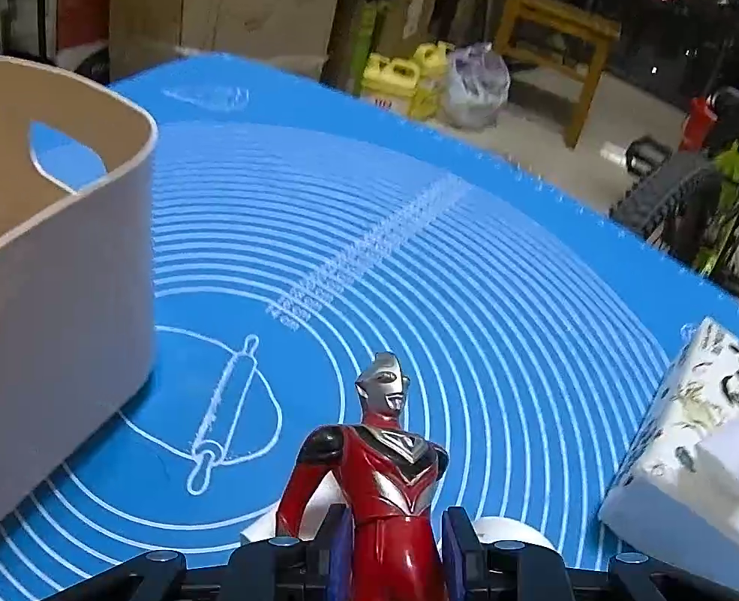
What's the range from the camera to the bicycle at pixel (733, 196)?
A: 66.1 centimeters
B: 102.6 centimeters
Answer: A
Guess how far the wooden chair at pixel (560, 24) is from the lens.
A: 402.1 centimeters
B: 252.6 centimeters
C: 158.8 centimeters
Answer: C
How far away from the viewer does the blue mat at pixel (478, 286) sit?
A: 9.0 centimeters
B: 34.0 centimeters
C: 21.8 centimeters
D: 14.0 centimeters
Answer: B
